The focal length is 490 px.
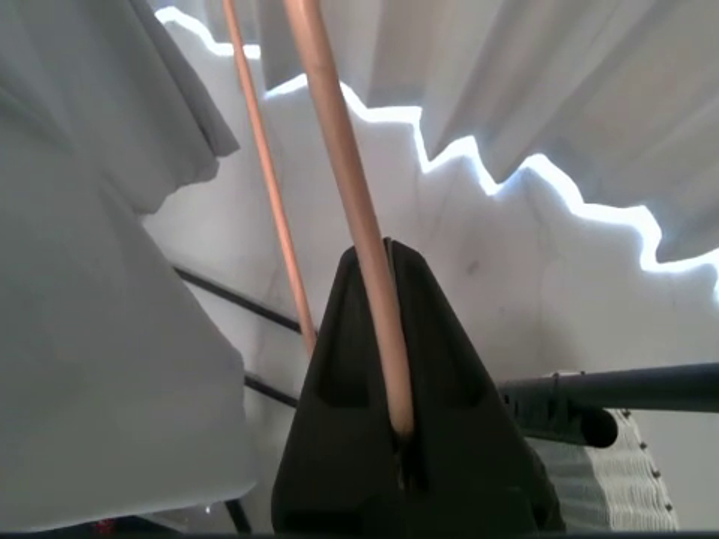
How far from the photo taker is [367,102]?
1158mm

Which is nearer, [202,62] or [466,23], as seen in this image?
[466,23]

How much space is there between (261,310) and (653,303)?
0.881 meters

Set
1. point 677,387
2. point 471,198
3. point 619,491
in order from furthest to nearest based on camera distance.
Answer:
point 471,198, point 619,491, point 677,387

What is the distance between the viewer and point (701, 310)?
1.161 metres

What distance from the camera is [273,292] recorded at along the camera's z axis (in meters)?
1.046

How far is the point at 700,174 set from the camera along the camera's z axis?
3.098 feet

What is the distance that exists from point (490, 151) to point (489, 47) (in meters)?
0.273

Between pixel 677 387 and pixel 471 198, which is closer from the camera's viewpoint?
pixel 677 387

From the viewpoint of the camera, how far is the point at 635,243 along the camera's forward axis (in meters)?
1.147

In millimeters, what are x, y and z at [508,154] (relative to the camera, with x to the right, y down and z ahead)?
(319, -247, 1063)

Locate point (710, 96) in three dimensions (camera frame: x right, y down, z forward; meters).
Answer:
(0.555, -0.274, 0.785)

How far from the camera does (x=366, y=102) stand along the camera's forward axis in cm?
116.0

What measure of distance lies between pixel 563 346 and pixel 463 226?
0.340 meters

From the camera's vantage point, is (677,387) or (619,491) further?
(619,491)

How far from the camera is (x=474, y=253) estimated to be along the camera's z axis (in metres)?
1.109

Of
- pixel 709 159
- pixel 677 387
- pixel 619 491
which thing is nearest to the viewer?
pixel 677 387

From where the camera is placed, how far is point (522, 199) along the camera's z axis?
1.149m

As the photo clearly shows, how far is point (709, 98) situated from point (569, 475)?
0.646 m

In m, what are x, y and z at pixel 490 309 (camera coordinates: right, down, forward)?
(0.286, 0.087, 1.083)

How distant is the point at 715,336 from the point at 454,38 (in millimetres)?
908

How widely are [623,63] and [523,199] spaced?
39.5cm

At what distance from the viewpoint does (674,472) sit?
1.059 metres
